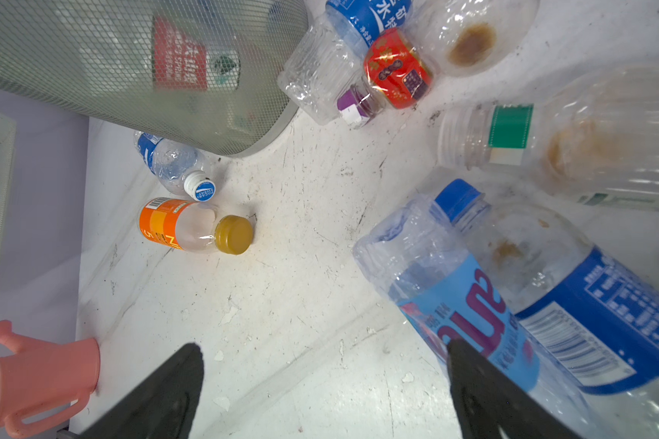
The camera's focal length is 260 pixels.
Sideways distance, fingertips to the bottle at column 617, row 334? 12.5 cm to the right, roughly.
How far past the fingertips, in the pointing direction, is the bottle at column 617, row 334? Roughly 1.1 cm.
